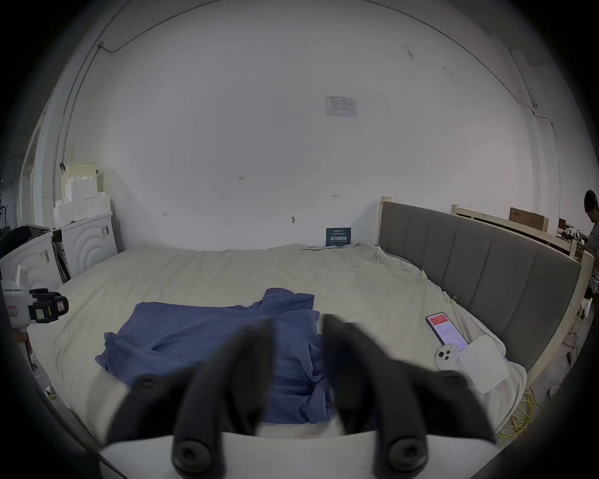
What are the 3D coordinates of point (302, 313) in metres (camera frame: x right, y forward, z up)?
(0.007, 0.477, -0.208)

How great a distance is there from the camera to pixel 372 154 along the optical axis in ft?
3.498

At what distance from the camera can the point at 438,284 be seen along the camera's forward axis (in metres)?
0.537

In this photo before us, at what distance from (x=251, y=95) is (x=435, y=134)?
1442 millimetres

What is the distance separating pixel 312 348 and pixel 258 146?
1108 mm

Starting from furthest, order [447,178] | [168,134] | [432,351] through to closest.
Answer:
[447,178] > [168,134] > [432,351]

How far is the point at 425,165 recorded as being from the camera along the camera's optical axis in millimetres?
1091

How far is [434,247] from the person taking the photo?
0.582 meters

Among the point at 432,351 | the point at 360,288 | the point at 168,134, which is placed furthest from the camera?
the point at 168,134

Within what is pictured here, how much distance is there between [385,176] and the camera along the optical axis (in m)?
1.110

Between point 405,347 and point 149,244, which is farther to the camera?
point 149,244

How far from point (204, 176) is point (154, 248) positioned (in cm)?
68.6

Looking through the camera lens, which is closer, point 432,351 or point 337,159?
point 432,351

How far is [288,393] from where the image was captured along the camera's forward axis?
0.266 m

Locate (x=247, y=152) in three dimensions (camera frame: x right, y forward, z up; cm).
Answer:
(-33.3, 102.6, 55.9)

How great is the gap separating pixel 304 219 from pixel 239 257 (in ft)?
1.583

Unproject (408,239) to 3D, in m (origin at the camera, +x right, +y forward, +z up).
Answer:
(0.534, 0.769, -0.001)

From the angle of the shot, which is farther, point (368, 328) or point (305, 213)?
point (305, 213)

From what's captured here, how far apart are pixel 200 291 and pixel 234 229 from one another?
0.609 metres

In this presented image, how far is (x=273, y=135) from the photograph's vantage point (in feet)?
3.304

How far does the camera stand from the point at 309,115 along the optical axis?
3.211 feet

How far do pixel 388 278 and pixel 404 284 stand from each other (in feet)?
0.249

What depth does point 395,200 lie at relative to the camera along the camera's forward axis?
115.7 cm
